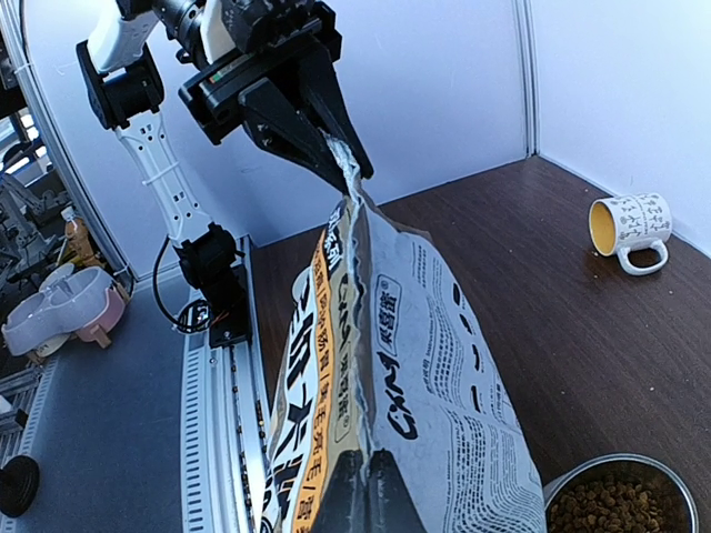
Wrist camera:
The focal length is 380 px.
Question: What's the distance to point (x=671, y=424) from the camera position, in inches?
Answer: Looking through the camera, point (x=671, y=424) is about 11.1 in away.

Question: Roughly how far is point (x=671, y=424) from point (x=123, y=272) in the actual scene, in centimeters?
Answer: The segment joining point (x=671, y=424) and point (x=123, y=272) has a length of 97.1 cm.

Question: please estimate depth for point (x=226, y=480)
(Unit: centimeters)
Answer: Point (x=226, y=480) appears at a camera distance of 35.9 cm.

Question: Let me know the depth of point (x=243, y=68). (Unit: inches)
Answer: Point (x=243, y=68) sits 6.9 in from the camera.

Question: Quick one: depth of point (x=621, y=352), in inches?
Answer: Point (x=621, y=352) is at a depth of 14.7 in.

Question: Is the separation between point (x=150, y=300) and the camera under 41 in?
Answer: Yes.

